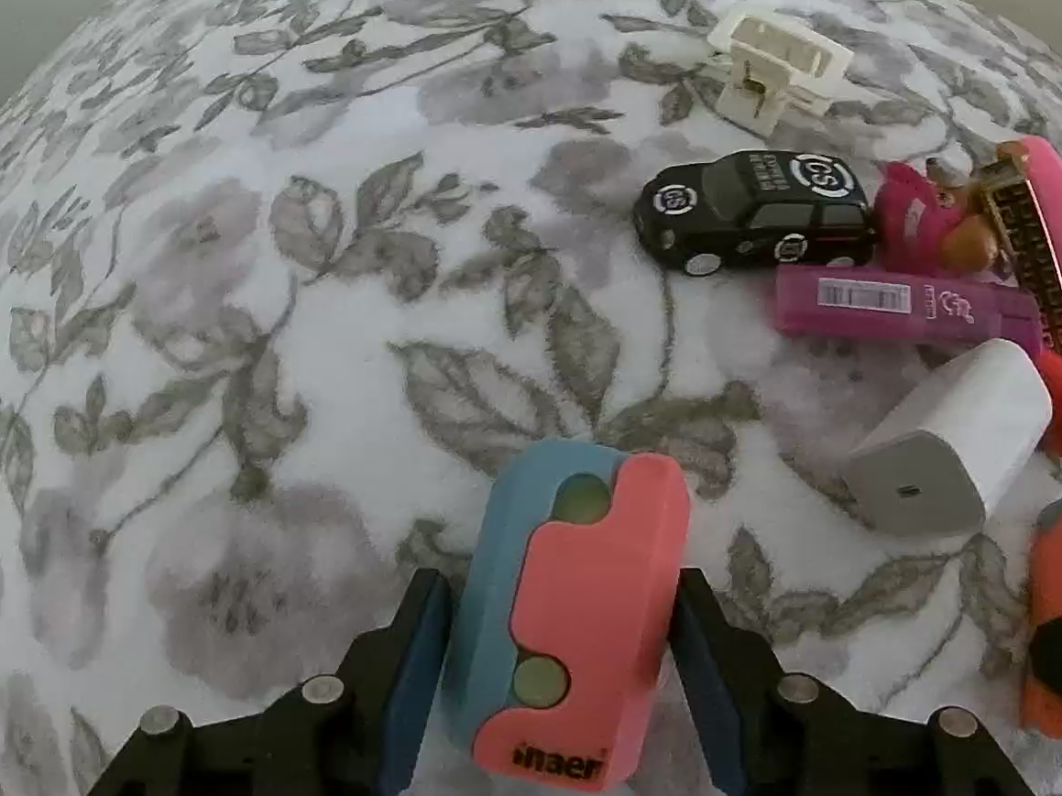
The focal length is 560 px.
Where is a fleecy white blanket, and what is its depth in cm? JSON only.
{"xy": [207, 322], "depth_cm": 15.4}
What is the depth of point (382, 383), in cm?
14.4
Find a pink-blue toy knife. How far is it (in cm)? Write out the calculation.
Location: (570, 625)
Edge pixels: (463, 587), (668, 635)
Apparent span = √((668 - 463)² + (635 - 587)²) = 211 px
Physical span ≈ 4.2 cm
Depth = focal length · physical span / apparent span = 560 · 4.2 / 211 = 11.1 cm
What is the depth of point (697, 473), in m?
0.133
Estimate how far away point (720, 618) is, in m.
0.098
